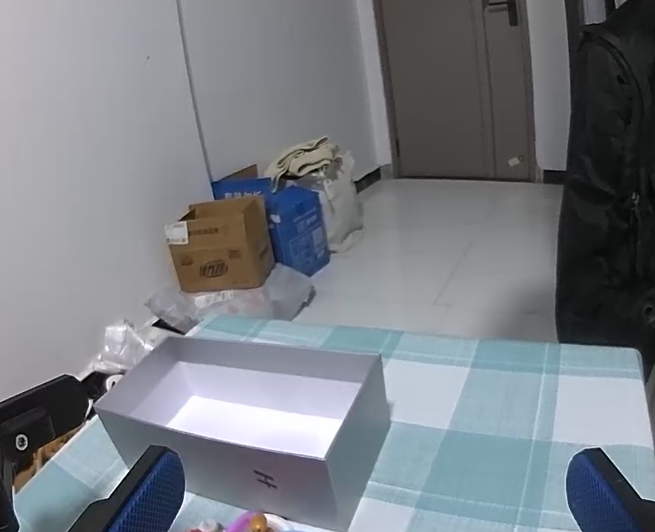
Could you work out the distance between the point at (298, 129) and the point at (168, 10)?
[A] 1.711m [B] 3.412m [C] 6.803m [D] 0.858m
D

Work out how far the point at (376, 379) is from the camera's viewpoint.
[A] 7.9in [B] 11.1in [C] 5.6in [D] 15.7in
B

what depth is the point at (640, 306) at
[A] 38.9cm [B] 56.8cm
A

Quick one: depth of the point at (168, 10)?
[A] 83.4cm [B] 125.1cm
B

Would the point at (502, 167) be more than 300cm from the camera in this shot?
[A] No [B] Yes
A

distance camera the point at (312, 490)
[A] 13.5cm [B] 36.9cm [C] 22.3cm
C

